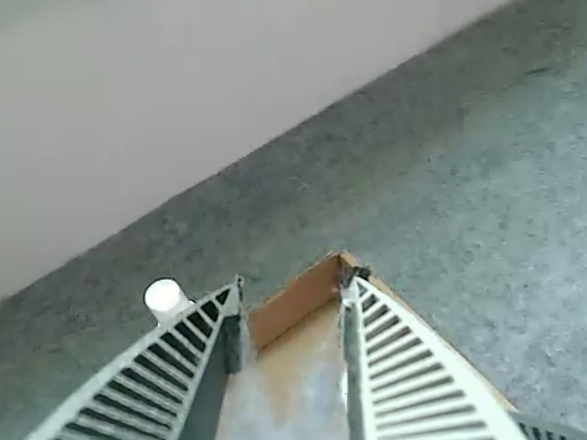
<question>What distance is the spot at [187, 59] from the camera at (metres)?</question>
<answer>0.432</answer>
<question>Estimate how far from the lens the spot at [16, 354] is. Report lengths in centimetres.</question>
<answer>43.4</answer>
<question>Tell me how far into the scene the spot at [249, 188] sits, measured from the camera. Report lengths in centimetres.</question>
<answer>49.8</answer>
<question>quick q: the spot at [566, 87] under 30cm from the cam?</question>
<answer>no</answer>
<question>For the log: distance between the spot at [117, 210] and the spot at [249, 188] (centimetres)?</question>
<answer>11.7</answer>
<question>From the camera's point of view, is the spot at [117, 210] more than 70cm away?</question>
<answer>no</answer>
